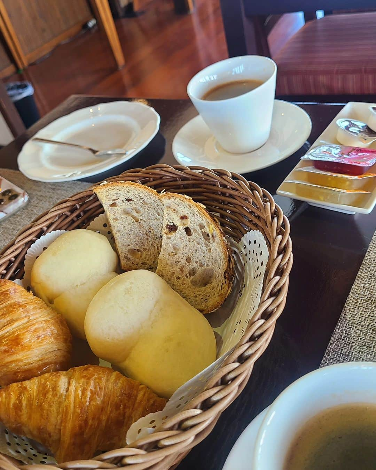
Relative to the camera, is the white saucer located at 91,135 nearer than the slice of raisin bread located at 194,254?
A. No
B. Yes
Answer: A.
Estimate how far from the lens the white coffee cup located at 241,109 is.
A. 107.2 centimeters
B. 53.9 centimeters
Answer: B.
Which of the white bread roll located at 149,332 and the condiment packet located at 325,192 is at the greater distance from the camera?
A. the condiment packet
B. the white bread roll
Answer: A.
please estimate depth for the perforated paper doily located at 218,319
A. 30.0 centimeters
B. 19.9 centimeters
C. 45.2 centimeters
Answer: C.
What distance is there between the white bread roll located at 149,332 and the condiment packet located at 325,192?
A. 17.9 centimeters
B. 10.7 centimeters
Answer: A.
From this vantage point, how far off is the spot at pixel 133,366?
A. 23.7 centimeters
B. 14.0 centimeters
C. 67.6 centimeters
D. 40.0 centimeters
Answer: D.
